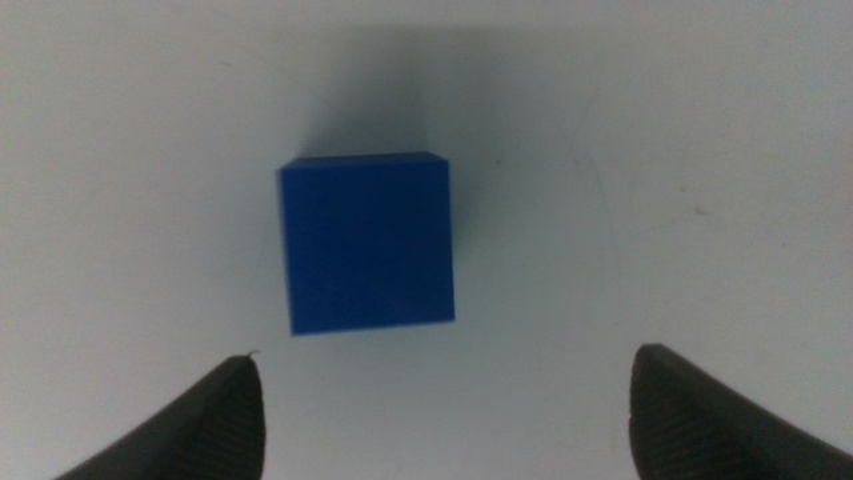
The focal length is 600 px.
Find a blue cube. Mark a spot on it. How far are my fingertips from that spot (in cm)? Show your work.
Where the fingertips would meet: at (446, 397), depth ≈ 11.9 cm
Blue cube: at (367, 243), depth ≈ 17.7 cm
Forward = object depth − fingertip depth = 17.7 − 11.9 = 5.8 cm
Right of the fingertips ≈ -2.1 cm
Down from the fingertips ≈ -3.0 cm
Straight-line distance = √(forward² + right² + down²) = √(5.8² + (-2.1)² + (-3.0)²) = 6.9 cm
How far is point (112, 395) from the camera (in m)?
0.227
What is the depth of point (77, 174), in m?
0.210
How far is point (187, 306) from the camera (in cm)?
22.5
